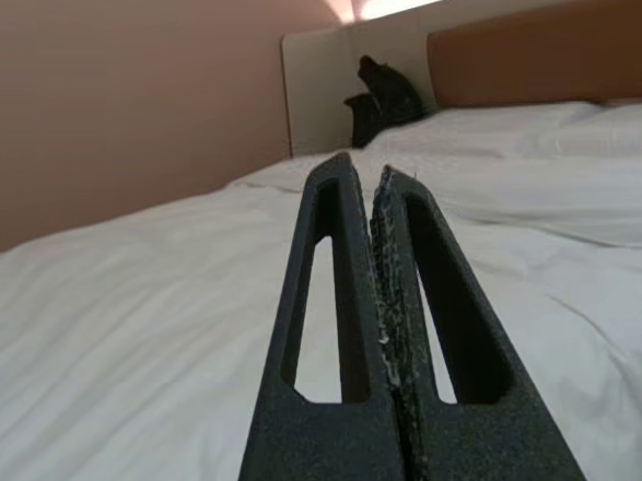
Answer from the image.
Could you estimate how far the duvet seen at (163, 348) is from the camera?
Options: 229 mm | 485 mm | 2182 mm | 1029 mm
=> 1029 mm
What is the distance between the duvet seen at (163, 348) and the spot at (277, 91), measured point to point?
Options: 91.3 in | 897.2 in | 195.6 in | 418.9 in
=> 91.3 in
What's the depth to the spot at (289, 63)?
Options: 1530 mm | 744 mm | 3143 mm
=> 3143 mm
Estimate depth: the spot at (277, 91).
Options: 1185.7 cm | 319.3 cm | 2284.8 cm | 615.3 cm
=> 319.3 cm
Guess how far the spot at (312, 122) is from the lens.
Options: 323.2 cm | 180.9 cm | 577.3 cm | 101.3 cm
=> 323.2 cm
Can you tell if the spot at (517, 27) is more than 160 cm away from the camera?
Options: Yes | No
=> Yes
